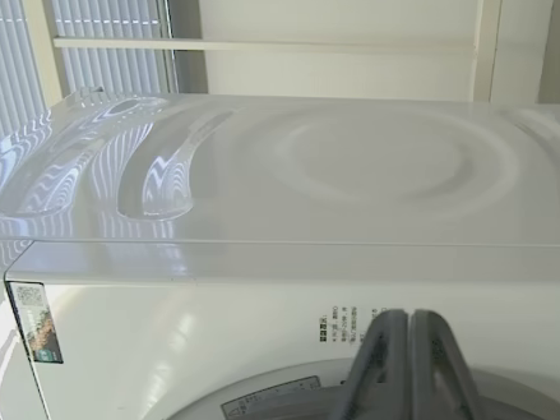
| Distance (the surface at (105, 50), the surface at (549, 273)) | 0.902 meters. |
| the surface at (306, 44) camera distance | 1.048 meters. |
| nearest to cam (the surface at (549, 273)|the surface at (83, 8)) | The surface at (549, 273). |
| estimated 3D distance, the surface at (468, 153) to the surface at (83, 8) | 0.797 meters. |
| the surface at (105, 50) z distance from camera | 1.090 meters. |
| less depth (the surface at (468, 153) vs the surface at (499, 59)) | The surface at (468, 153). |
| the surface at (287, 244)–the surface at (499, 59) distance | 0.848 meters. |
